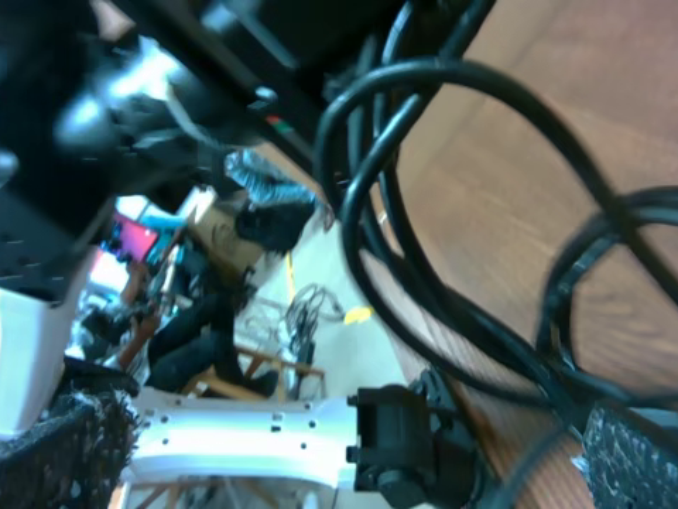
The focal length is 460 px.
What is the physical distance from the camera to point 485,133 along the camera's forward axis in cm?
78.6

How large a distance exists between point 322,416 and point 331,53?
33.4cm

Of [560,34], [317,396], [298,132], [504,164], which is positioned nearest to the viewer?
[298,132]

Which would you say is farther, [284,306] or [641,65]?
[284,306]

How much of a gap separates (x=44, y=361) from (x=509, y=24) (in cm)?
85.4

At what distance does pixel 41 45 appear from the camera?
16.6 cm

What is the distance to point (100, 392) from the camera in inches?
15.13

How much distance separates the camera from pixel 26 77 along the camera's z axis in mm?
172

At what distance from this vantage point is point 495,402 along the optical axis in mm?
493

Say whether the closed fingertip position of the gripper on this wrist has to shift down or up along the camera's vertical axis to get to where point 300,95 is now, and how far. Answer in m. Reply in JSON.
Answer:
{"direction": "up", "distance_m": 0.077}

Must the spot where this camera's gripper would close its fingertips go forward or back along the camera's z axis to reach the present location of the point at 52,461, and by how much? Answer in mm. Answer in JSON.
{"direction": "back", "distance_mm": 22}

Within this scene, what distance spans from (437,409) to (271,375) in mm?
1854

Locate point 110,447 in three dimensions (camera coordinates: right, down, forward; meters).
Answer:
(-0.042, 0.036, 0.087)

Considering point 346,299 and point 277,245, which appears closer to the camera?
point 346,299

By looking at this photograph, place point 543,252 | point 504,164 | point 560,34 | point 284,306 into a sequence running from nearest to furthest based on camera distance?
point 543,252 → point 504,164 → point 560,34 → point 284,306

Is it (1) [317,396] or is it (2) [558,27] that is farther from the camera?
(1) [317,396]

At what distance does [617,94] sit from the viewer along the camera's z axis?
1.887ft

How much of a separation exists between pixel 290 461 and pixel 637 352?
31.9cm

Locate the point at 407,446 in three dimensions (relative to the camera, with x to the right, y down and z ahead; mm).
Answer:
(57, 157, 374)

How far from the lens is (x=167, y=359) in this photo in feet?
5.82

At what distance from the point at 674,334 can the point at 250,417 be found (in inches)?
14.56

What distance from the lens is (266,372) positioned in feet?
7.52

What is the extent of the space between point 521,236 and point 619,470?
1.788 ft

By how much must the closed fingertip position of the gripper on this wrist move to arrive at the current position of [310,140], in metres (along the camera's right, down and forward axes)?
(-0.014, -0.069, 0.045)

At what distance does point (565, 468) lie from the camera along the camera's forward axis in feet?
1.30

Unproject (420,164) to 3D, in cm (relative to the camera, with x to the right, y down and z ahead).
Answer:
(16.0, -17.6, 89.2)

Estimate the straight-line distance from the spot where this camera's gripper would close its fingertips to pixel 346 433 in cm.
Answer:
30.6
